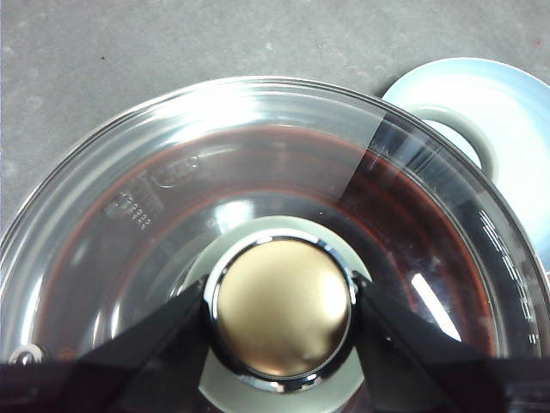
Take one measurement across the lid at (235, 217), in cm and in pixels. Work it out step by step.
Real size ≈ 22.5 cm
Opposite edges: (16, 219), (513, 216)
Size in the image = √((513 - 16)² + (219 - 216)²) = 497 px
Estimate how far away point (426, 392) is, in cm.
7.4
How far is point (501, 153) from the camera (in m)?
0.350
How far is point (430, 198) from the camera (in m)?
0.200
